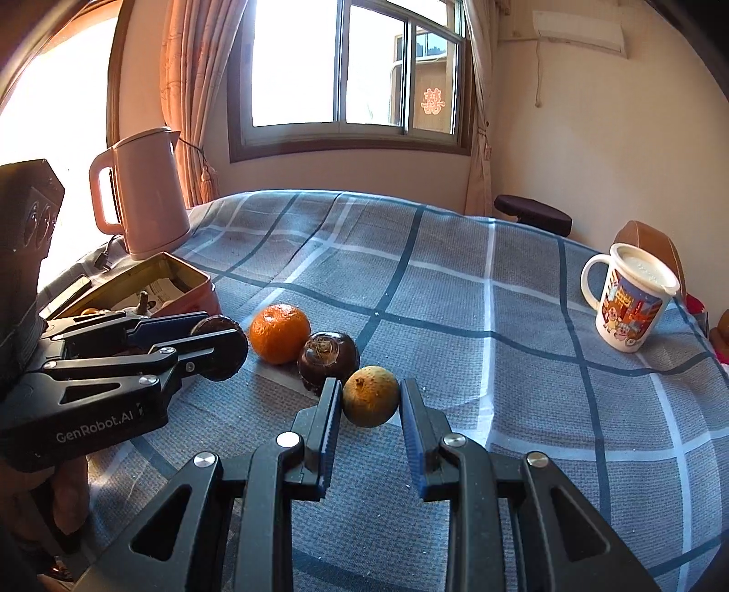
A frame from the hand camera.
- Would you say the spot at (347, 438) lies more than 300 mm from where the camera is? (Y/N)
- N
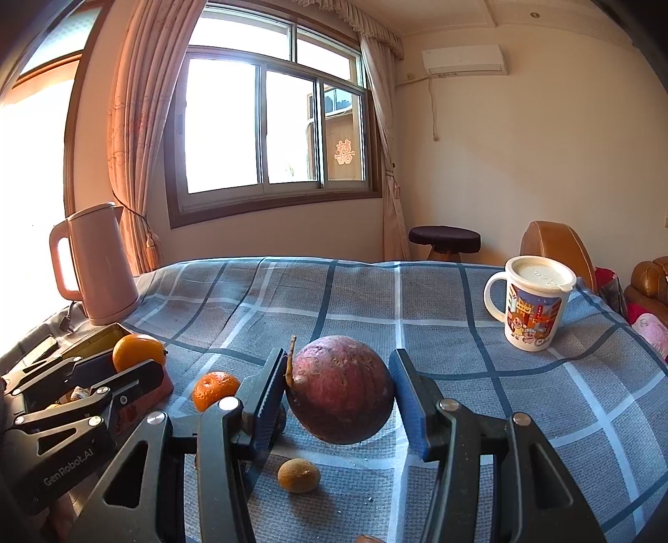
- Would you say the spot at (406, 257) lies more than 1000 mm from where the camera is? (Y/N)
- Y
